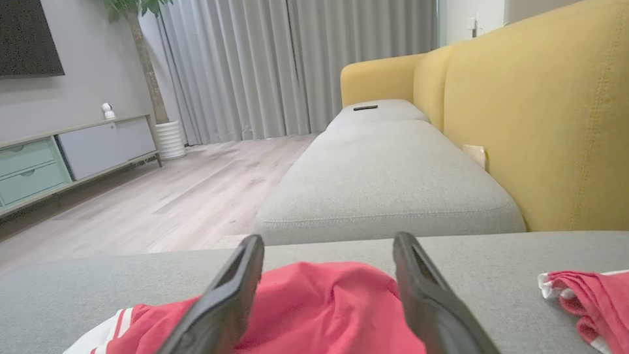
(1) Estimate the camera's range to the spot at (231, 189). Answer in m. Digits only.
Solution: 2.107
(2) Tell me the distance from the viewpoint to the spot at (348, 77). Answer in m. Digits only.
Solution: 2.908
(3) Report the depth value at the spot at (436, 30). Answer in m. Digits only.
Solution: 3.390
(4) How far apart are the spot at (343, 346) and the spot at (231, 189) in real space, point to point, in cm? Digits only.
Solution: 200.4
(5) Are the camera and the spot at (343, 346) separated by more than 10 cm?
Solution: yes
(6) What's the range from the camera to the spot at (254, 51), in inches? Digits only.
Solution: 148.2
